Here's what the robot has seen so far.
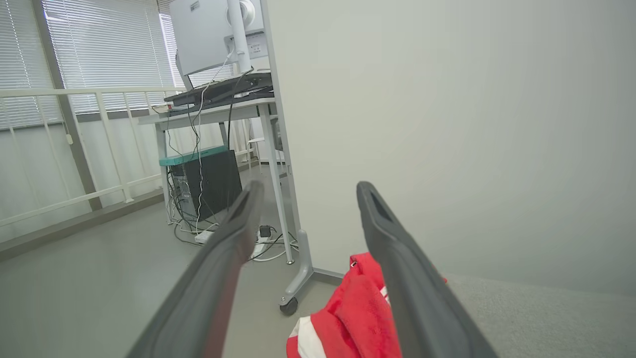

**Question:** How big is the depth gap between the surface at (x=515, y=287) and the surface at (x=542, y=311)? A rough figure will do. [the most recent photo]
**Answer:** 2 inches.

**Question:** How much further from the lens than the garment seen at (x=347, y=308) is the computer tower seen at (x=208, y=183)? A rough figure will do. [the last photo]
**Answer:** 58 inches.

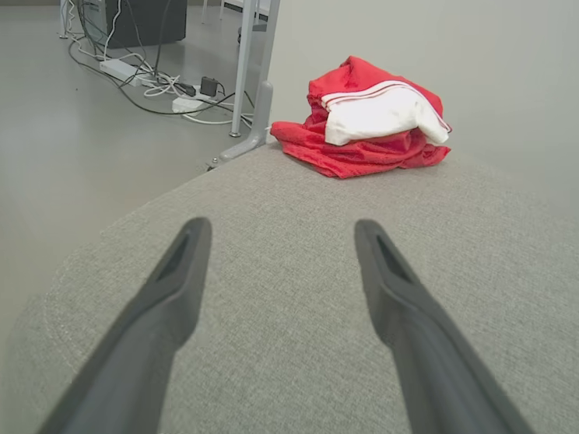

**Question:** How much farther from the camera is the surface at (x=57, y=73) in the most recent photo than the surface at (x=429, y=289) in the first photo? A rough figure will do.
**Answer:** 56 inches.

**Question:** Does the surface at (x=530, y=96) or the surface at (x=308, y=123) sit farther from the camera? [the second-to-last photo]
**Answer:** The surface at (x=308, y=123).

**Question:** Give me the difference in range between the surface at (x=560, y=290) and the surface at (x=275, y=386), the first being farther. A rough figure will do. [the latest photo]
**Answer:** 3 inches.

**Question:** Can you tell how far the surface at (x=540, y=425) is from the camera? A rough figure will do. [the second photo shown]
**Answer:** 8 inches.

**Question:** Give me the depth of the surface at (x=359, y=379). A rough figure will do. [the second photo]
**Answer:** 8 inches.

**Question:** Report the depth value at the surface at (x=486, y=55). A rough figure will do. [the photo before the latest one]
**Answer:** 22 inches.

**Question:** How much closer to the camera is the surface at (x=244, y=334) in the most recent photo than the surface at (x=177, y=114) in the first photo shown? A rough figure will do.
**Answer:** 41 inches.

